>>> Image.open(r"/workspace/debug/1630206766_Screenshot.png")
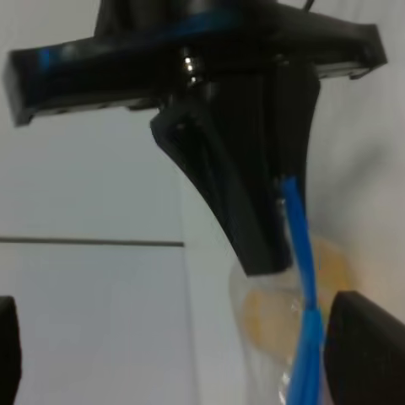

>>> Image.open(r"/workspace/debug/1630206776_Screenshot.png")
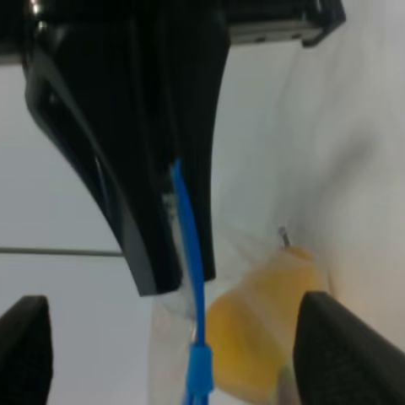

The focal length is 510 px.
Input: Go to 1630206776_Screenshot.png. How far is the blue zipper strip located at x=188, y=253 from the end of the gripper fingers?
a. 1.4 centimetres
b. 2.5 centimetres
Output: b. 2.5 centimetres
